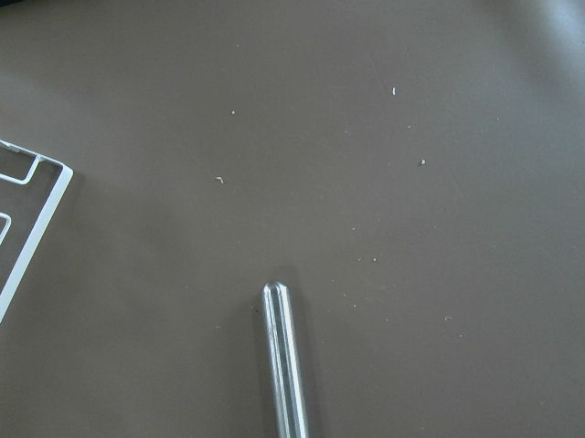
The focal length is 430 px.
Is point (82, 271) less than 16 cm away from where the picture was taken?
Answer: No
how far away is point (244, 243) from the camera in this shot
Answer: Its depth is about 35.7 cm.
How far is point (54, 22) from where the picture was taken?
Answer: Roughly 40.2 cm.
distance point (300, 213) and point (397, 340)
Answer: About 13.0 cm.
What is the depth value of point (397, 340)?
Answer: 34.0 cm from the camera.
What is the distance between the camera and point (187, 380)?
Answer: 33.3 cm or so.
